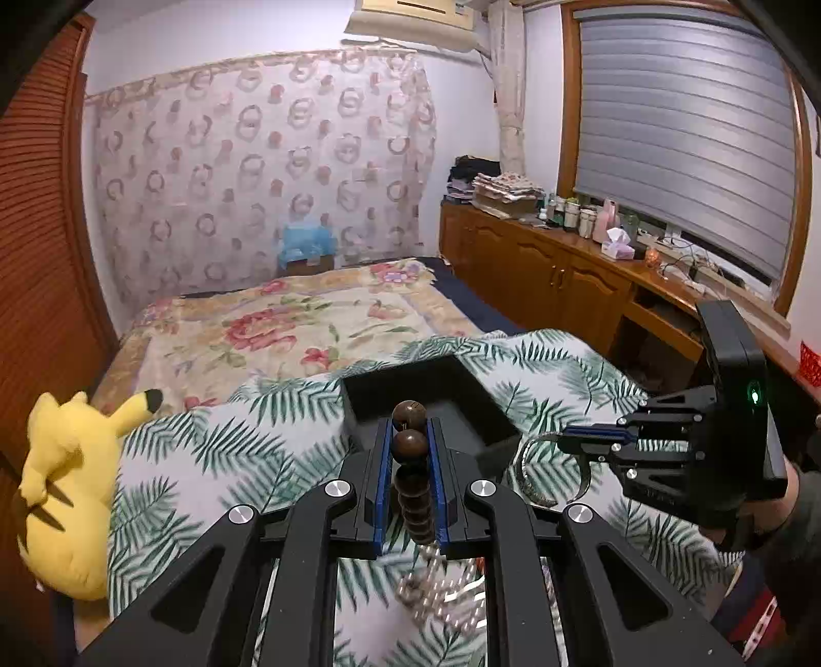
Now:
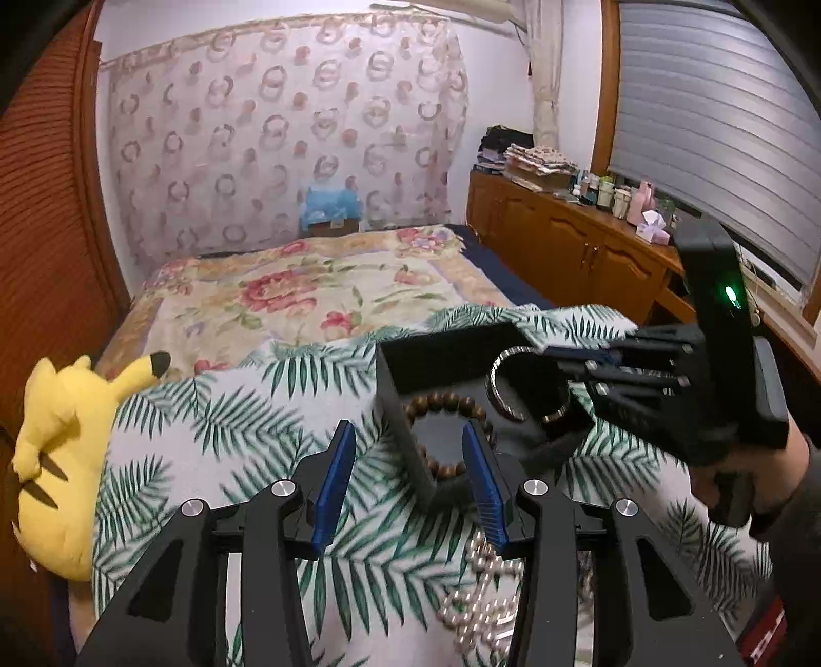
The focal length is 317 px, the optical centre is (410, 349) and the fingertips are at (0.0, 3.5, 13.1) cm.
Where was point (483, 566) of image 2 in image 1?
[430, 553]
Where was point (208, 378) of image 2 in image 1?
[203, 412]
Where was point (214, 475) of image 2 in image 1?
[213, 490]
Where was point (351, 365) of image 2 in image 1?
[323, 397]
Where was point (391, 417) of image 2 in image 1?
[356, 438]
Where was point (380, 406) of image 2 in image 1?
[347, 430]
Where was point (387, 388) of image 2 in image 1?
[350, 416]
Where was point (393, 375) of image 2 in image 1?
[352, 405]
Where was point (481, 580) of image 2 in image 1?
[430, 565]
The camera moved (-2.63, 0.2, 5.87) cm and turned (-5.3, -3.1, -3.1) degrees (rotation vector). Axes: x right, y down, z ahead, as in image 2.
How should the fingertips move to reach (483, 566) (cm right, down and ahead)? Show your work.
Match in image 1: (430, 553)
Lens distortion: too large to triangulate
Depth ≈ 16.6 cm
Right of the camera ≈ 4.7 cm
Down from the camera ≈ 14.1 cm
From the fingertips = (right, down, depth) - fingertips = (4.7, 14.1, 16.6) - (0.0, 3.5, 13.1) = (4.7, 10.6, 3.5) cm
Between the fingers? no
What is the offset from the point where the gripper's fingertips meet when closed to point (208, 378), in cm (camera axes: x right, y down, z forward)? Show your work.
Match in image 1: (203, 412)
Lens distortion: too large to triangulate
Depth ≈ 27.6 cm
Right of the camera ≈ -20.8 cm
Down from the camera ≈ 3.0 cm
From the fingertips = (right, down, depth) - fingertips = (-20.8, 3.0, 27.6) - (0.0, 3.5, 13.1) = (-20.8, -0.5, 14.5) cm
Between the fingers? no
